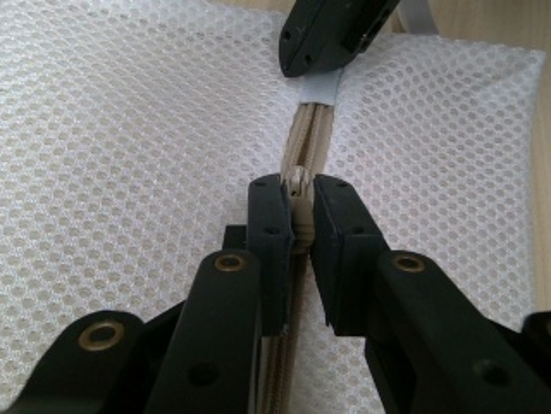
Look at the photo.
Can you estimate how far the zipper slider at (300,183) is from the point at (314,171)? ~1.3 centimetres
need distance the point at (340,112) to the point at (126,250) ~8.5 centimetres
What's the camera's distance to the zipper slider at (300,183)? ~10.6 centimetres
